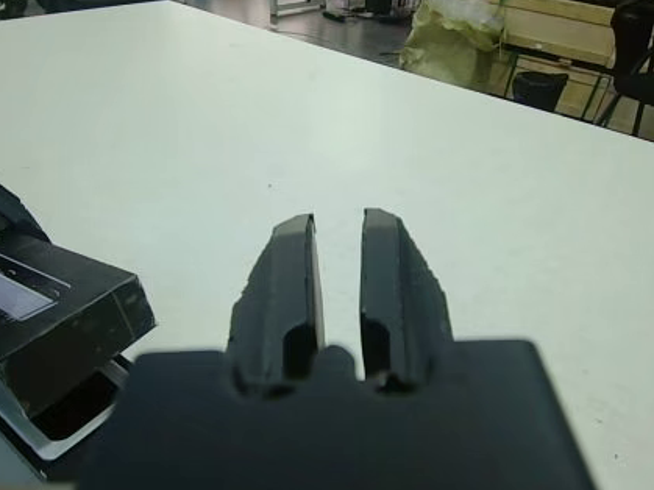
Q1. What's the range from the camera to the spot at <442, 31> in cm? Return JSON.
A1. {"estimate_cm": 219.6}

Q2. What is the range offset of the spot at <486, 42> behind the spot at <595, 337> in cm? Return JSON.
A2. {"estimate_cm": 192.4}

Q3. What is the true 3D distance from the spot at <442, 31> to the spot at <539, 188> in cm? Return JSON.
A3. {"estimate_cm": 205.6}

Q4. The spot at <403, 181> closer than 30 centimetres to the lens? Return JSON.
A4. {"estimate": false}

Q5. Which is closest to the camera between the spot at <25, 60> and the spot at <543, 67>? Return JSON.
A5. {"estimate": "spot at <25, 60>"}

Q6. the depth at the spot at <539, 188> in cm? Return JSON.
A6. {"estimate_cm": 41.9}

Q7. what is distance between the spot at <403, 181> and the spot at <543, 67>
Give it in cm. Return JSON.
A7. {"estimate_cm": 233.1}

